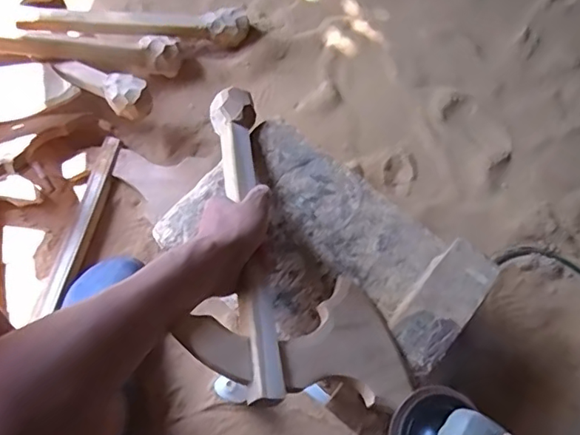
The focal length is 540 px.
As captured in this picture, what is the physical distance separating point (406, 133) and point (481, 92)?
136mm

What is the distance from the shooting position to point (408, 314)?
1.869 ft

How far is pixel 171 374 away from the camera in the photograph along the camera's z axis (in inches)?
27.87

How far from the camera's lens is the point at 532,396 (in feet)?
2.335

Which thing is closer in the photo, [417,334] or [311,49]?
[417,334]

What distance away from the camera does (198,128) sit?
81.0 cm

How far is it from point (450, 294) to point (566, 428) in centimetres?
29.9

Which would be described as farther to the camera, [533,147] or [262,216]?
[533,147]

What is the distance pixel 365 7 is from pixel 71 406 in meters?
0.748

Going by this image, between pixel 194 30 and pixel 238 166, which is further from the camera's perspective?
pixel 194 30

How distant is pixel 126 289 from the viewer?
0.403m

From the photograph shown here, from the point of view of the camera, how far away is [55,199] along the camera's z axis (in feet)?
2.530

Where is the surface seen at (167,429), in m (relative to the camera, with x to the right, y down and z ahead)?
(-0.156, 0.270, 0.686)

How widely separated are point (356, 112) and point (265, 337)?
18.24 inches

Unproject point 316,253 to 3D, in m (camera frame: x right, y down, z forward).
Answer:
(0.029, 0.040, 0.598)

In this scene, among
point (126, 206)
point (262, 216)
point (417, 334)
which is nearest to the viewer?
point (262, 216)

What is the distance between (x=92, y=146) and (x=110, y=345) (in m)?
0.501

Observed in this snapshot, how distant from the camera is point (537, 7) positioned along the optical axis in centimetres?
85.9

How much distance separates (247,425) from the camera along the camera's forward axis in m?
0.692

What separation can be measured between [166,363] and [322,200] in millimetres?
308

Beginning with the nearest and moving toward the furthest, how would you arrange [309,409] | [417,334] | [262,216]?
[262,216] → [417,334] → [309,409]

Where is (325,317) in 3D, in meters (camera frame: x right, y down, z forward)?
(0.034, 0.096, 0.520)

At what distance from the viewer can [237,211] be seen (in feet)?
1.622
